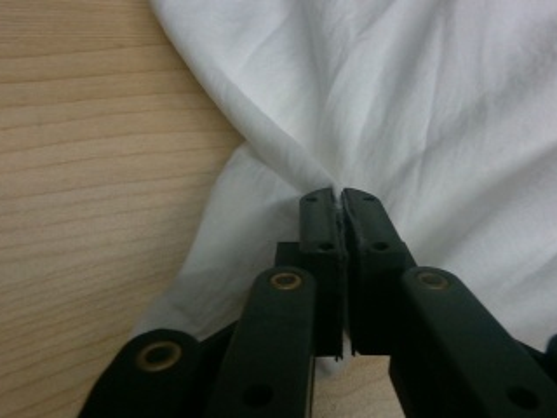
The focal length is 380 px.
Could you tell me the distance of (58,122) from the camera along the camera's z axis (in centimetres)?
13.8

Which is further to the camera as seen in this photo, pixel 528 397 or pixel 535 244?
pixel 535 244

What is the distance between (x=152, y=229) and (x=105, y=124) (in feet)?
0.14

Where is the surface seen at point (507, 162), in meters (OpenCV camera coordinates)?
(0.100, -0.020, 0.159)

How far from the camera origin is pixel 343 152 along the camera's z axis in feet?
0.45

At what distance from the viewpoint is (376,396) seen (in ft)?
0.44

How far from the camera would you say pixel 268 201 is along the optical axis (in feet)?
0.41

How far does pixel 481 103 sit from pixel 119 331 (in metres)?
0.17

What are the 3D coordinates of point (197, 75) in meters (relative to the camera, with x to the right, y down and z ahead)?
(-0.029, -0.049, 0.140)

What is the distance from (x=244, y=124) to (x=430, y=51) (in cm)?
9.5

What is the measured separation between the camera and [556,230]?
0.494ft

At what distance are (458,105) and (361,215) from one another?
101 millimetres

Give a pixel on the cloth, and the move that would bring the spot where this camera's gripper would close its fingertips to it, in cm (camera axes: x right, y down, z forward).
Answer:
(470, 122), offset (6.8, -4.5, 4.8)

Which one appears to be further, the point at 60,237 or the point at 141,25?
the point at 141,25

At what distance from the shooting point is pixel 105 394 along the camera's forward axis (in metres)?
0.05

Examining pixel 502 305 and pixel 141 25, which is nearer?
pixel 502 305

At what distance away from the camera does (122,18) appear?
0.526ft

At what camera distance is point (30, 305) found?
0.12 meters
